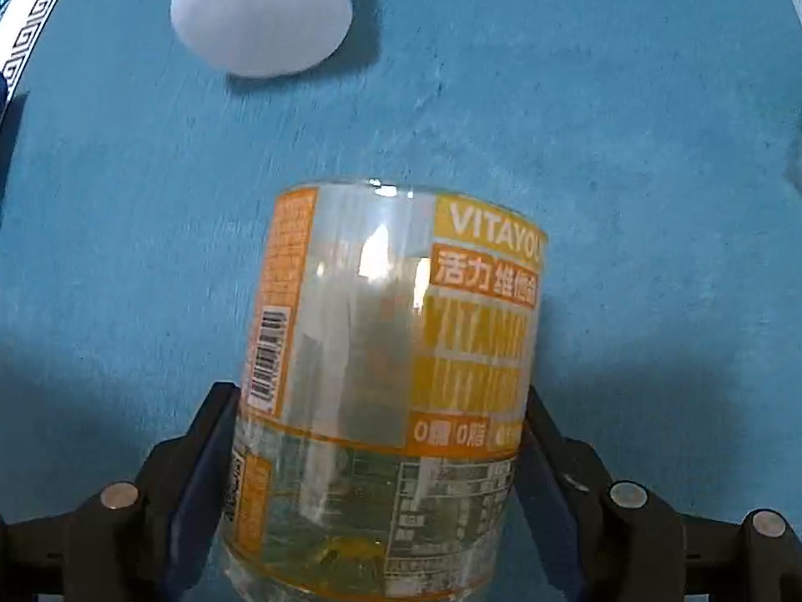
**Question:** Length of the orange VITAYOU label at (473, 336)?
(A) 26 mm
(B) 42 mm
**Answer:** B

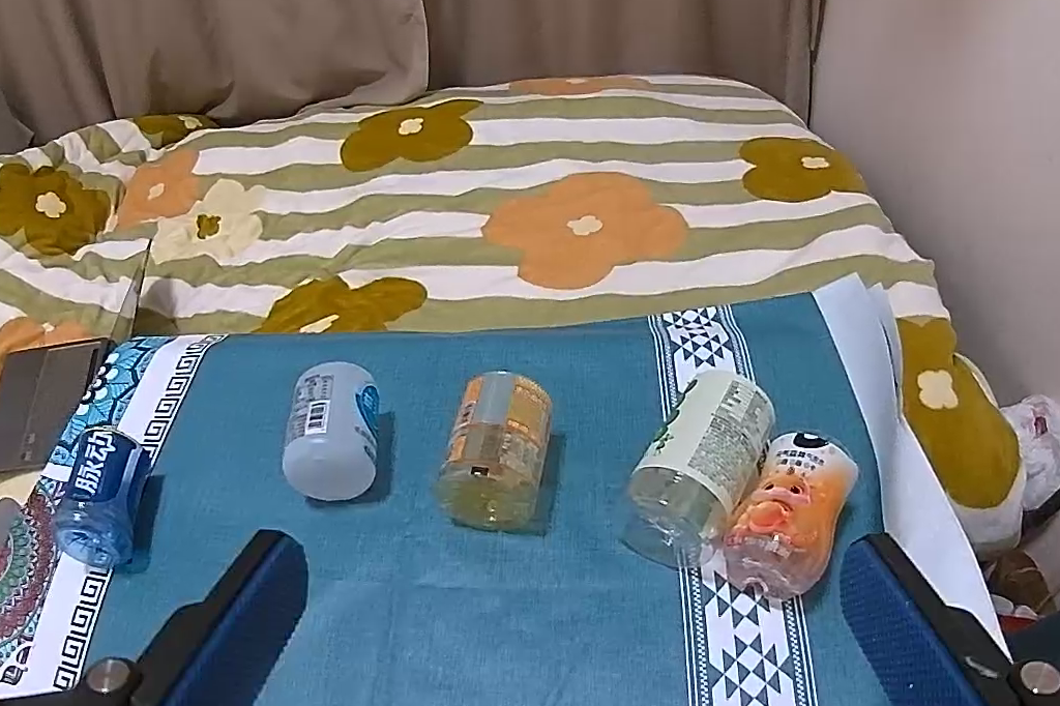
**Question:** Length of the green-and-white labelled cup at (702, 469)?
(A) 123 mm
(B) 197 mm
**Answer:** A

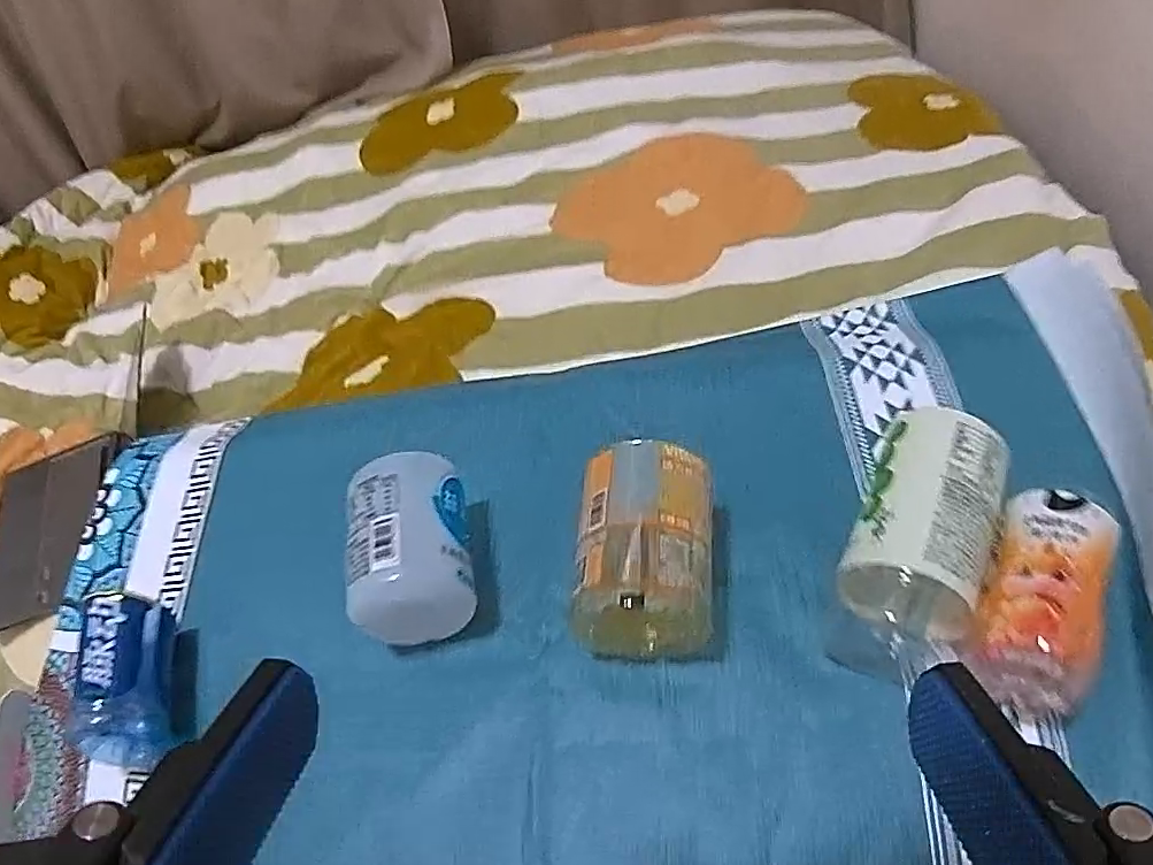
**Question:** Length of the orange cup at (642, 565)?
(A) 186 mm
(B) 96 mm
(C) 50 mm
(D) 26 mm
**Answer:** B

